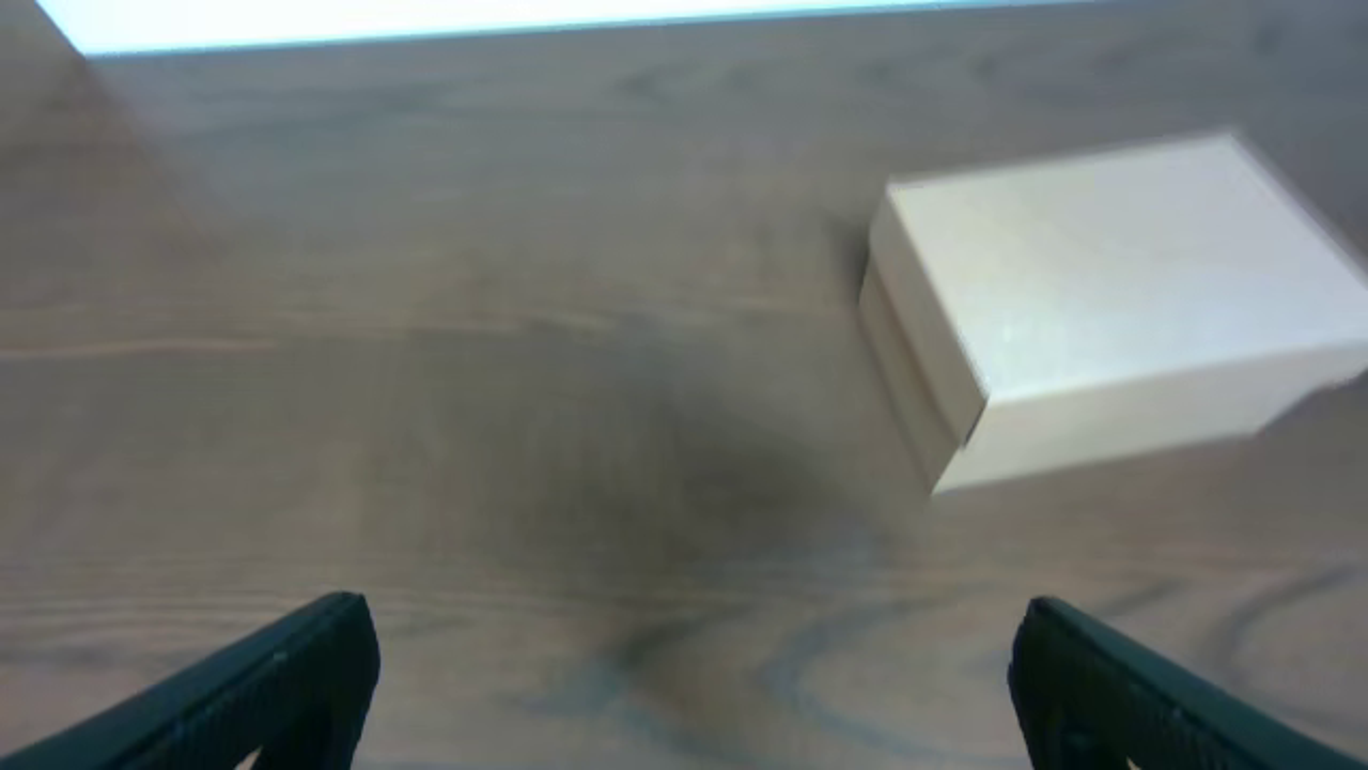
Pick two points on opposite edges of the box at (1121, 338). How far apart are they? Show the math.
True size ≈ 16.0 cm
Endpoints: (1088, 156), (1142, 453)
Size in pixels = sqrt((1142 - 1088)^2 + (453 - 156)^2) = 302 px
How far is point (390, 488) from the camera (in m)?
0.389
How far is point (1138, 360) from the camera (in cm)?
29.5
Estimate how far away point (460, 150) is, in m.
0.544
